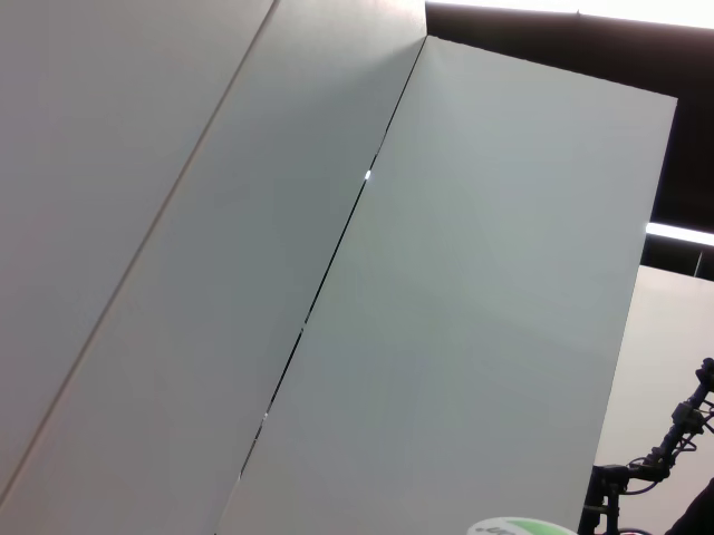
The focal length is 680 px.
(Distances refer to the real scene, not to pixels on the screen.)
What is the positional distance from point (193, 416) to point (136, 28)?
0.380 m

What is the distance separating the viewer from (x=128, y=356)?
54.8cm

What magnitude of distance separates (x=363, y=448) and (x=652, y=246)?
328.3 centimetres

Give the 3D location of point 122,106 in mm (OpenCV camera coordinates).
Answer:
(-154, -111, 464)

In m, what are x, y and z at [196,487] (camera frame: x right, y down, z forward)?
(-0.163, 0.233, 0.732)

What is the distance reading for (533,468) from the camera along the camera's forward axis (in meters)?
0.806

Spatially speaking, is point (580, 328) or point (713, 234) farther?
point (713, 234)

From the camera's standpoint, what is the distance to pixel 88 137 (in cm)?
44.4

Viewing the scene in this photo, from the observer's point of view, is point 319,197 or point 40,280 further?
point 319,197

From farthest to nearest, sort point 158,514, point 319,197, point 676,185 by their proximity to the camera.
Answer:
point 676,185, point 319,197, point 158,514

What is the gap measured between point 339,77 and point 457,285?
1.020 ft

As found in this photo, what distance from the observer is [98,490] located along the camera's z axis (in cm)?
56.0

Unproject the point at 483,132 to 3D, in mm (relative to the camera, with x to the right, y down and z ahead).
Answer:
(191, -198, 975)

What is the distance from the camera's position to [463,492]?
2.640 ft

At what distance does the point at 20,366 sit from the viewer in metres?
0.442

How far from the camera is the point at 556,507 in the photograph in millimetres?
787

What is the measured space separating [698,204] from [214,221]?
333.8 cm

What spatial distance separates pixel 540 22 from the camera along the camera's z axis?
2868mm

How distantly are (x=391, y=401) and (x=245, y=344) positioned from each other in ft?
0.700

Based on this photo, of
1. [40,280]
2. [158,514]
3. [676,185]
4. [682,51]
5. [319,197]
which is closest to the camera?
[40,280]

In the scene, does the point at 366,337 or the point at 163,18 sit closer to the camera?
the point at 163,18

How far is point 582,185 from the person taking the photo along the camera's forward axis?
36.63 inches

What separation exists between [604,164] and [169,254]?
2.095ft
